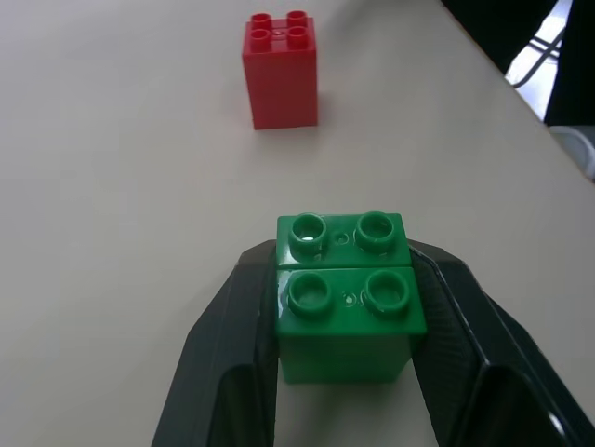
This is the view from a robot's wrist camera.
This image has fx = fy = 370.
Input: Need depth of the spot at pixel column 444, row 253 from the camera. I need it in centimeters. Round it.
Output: The spot at pixel column 444, row 253 sits about 8 cm away.
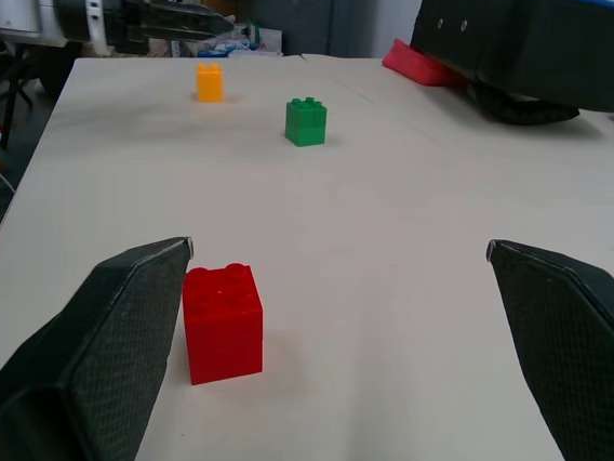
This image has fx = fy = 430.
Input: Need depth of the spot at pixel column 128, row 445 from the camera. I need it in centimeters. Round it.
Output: The spot at pixel column 128, row 445 sits about 7 cm away.
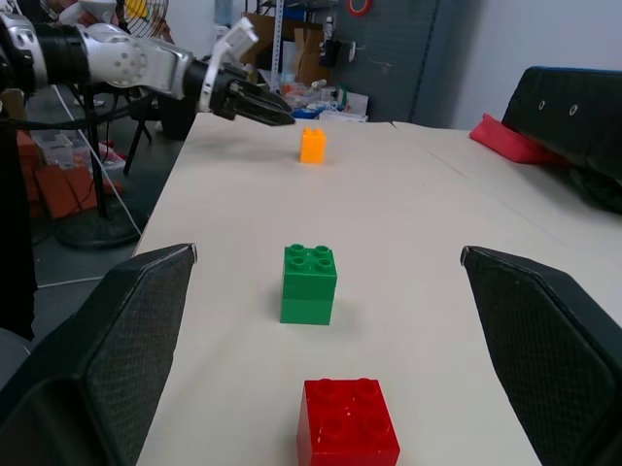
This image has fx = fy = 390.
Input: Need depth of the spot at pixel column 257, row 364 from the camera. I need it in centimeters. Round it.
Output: The spot at pixel column 257, row 364 sits about 21 cm away.
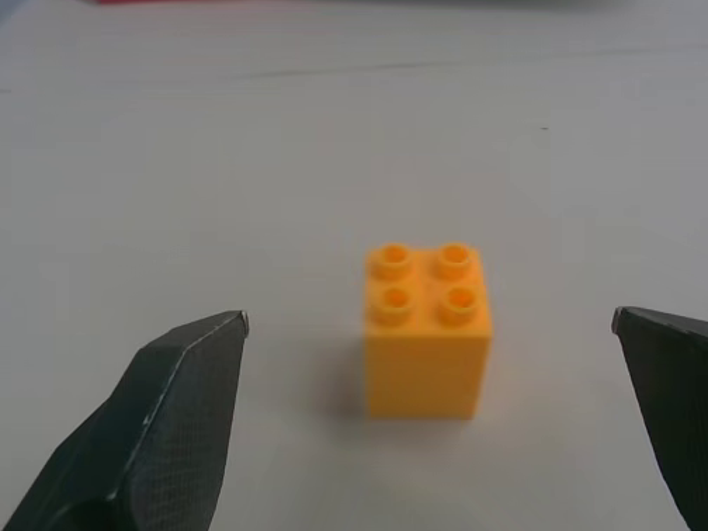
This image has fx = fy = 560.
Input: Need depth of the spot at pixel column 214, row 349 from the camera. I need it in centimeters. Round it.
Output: The spot at pixel column 214, row 349 sits about 8 cm away.
